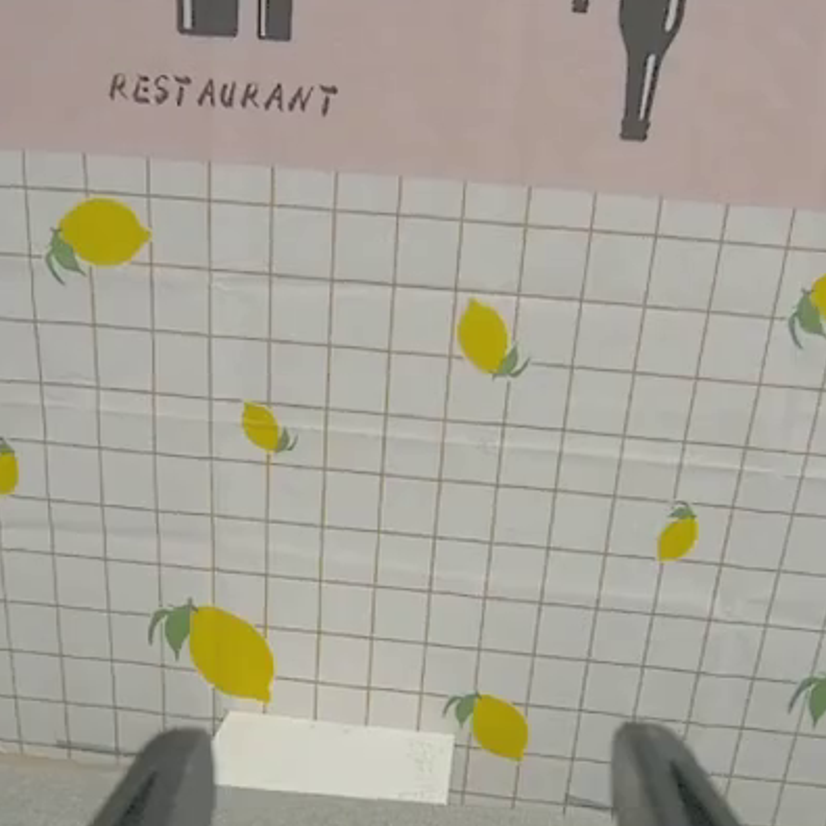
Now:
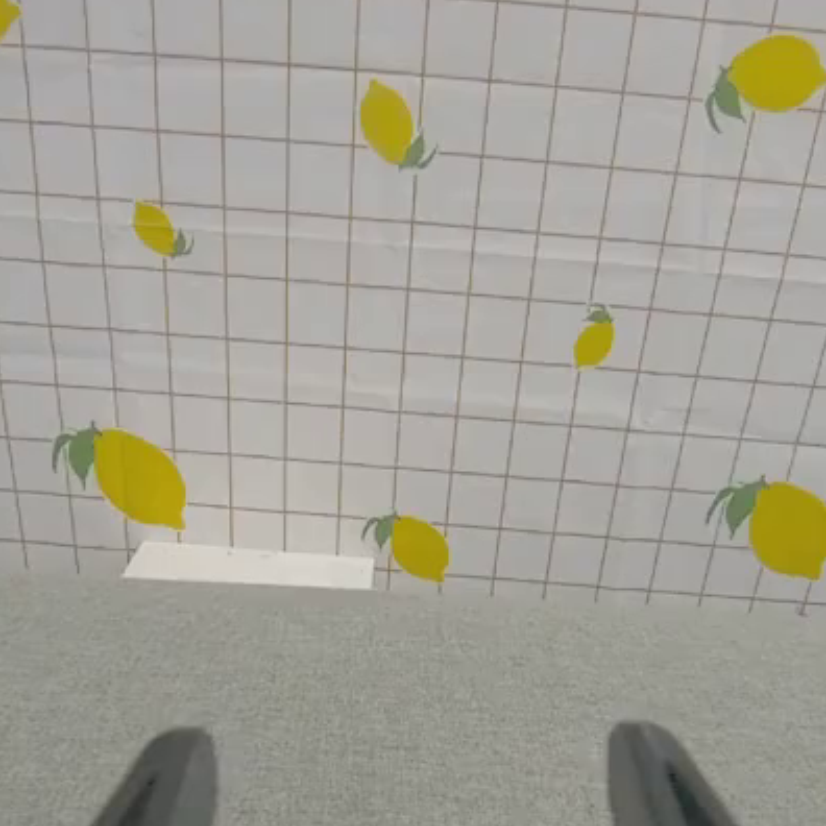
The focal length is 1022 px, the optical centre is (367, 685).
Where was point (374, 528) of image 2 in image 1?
[455, 706]
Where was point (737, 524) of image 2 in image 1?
[819, 714]
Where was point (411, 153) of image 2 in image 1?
[505, 363]
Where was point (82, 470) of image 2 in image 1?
[176, 643]
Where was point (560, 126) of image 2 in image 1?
[647, 341]
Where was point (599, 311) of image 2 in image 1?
[683, 509]
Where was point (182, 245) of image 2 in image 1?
[286, 441]
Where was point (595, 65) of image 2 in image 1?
[682, 288]
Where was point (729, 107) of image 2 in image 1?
[810, 325]
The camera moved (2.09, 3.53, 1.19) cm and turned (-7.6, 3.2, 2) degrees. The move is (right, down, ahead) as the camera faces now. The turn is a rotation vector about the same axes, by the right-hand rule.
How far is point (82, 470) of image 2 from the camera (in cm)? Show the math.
In image 1: (176, 643)
Lens distortion: small
Without the rotation = (176, 643) rotated by (7.6, -3.2, -2) degrees = (109, 512)
Disparity in y = 512 - 470 = 42 px
Pixels from centre = 512 - 685 = -173 px
Depth = (focal length · move down - pixels from centre · move ahead) / disparity = (1022 · 3.53 - (-173) · 1.19) / 42 = (3607.66 - (-205.87)) / 42 = 3813.53 / 42 = 90.8 cm
